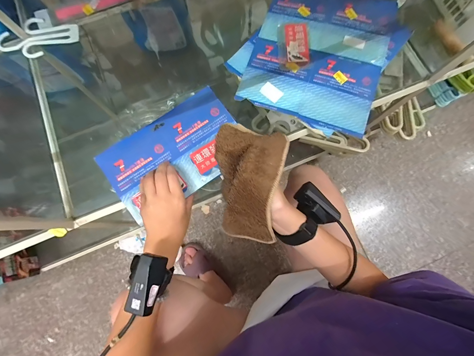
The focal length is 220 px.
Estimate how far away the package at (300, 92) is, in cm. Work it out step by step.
Opposite edges: (243, 74), (370, 108)
True size ≈ 24.4 cm
Apparent size = √((370 - 243)² + (108 - 74)²) = 131 px
Depth = focal length · true size / apparent size = 220 · 24.4 / 131 = 41.0 cm
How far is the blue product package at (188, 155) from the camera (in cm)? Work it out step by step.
Opposite edges: (115, 192), (233, 117)
True size ≈ 24.5 cm
Apparent size = √((233 - 115)² + (192 - 117)²) = 140 px
Depth = focal length · true size / apparent size = 220 · 24.5 / 140 = 38.5 cm
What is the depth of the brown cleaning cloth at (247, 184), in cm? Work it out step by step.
Opposite edges: (252, 131), (237, 237)
True size ≈ 17.5 cm
Apparent size = √((252 - 237)² + (237 - 131)²) = 107 px
Depth = focal length · true size / apparent size = 220 · 17.5 / 107 = 36.0 cm
